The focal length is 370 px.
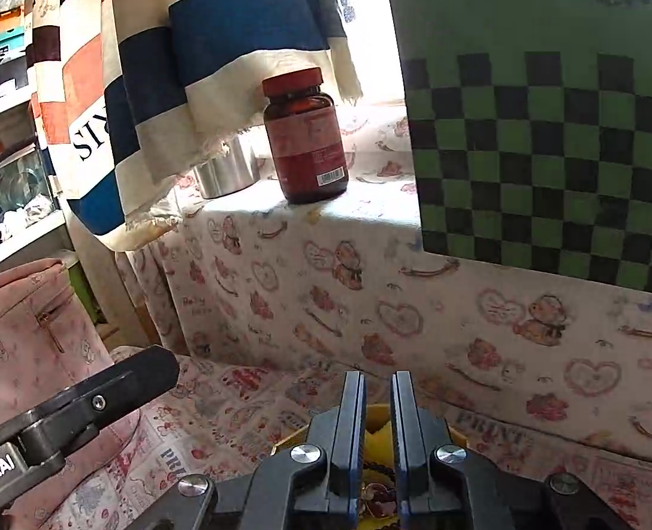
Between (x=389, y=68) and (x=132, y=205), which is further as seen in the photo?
(x=389, y=68)

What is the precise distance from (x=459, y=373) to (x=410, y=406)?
0.513 ft

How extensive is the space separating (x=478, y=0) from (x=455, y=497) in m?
0.154

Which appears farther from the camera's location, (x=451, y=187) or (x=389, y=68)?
(x=389, y=68)

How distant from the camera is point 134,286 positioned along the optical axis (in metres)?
0.555

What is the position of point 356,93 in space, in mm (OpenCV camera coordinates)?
(21, -141, 279)

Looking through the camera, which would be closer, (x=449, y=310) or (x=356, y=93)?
(x=449, y=310)

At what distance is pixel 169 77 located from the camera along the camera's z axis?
22.7 centimetres

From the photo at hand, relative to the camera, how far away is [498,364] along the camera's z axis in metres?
0.208

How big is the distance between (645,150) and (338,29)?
240 millimetres

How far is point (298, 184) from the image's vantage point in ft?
0.911

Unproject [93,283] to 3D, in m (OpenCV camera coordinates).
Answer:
(-0.841, 0.053, 1.134)

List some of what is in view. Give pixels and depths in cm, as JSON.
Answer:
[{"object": "metal cup", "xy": [225, 174], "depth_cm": 38.3}]

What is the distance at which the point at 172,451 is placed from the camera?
25.8cm

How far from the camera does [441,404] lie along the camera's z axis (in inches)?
10.14

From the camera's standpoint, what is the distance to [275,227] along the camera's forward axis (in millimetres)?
285

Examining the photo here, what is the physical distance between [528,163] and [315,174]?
175 mm

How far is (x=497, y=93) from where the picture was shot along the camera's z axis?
116mm
